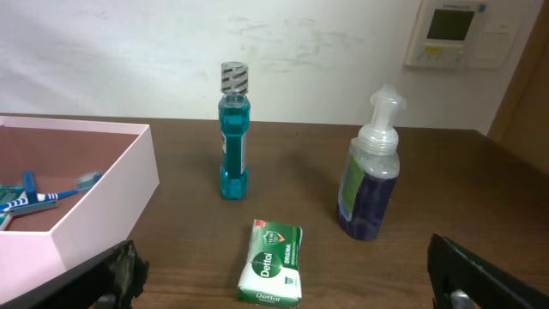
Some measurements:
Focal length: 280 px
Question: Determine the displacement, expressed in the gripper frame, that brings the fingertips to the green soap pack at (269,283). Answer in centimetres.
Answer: Go 0.3cm to the left, 13.3cm down and 10.2cm forward.

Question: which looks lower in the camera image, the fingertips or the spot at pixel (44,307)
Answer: The spot at pixel (44,307) is lower in the camera image.

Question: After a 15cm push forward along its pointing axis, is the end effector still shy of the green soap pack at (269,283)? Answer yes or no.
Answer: No.

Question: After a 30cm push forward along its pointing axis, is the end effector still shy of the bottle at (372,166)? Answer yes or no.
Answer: No.

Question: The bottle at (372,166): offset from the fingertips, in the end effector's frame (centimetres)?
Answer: In the end effector's frame, the offset from the fingertips to the bottle at (372,166) is 10.6cm to the right, 6.4cm down and 19.2cm forward.

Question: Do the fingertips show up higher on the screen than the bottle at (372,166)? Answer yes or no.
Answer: No.

